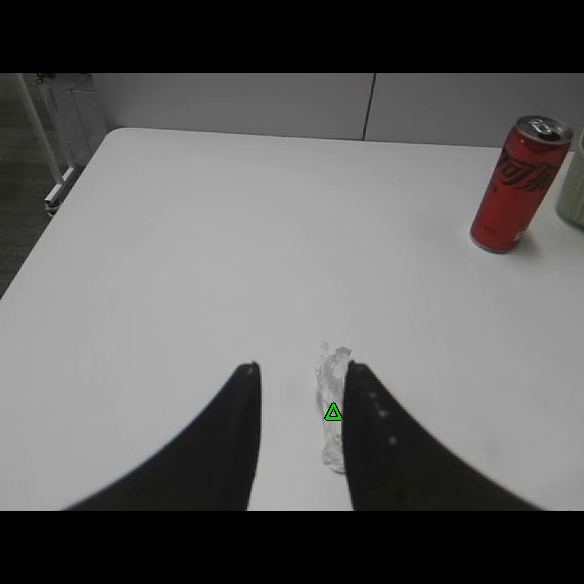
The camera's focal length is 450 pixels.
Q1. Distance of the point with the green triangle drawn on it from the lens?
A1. 38 cm

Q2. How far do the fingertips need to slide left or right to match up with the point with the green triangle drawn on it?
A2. right by 3 cm

